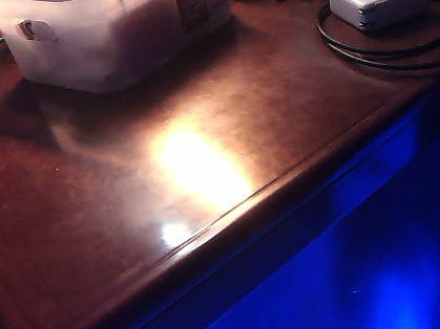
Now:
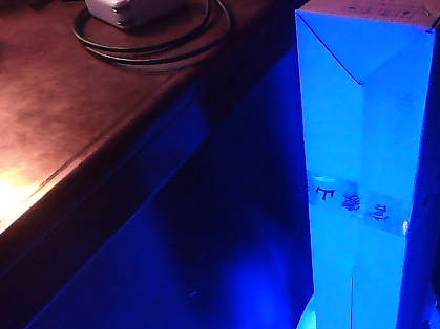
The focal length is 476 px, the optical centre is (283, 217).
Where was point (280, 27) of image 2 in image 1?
out of view
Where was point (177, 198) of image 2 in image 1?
[370, 199]
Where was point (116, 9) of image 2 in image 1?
[362, 11]
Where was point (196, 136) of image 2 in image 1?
[418, 146]
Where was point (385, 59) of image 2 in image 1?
out of view
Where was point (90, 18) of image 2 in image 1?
[330, 15]
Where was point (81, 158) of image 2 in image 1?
[324, 151]
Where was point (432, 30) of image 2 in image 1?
out of view
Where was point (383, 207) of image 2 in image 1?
out of view
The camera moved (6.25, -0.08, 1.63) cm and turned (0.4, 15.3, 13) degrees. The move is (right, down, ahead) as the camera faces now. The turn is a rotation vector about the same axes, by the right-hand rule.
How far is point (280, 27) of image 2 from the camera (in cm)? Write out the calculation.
In image 1: out of view, so can't triangulate
Estimated depth ≈ 49.1 cm
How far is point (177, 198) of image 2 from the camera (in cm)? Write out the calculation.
In image 1: (370, 199)
Lens distortion: small
Corrected for the turn = (370, 199) rotated by (-0.4, -15.3, -13) degrees = (237, 198)
Disparity in x = 237 - 177 = 60 px
Pixels from centre = 237 - 283 = -46 px
Depth = (focal length × move right - pixels from centre × move ahead) / disparity = (476 × 6.25 - (-46) × 1.63) / 60 = (2975 - (-74.98)) / 60 = 3049.98 / 60 = 50.8 cm
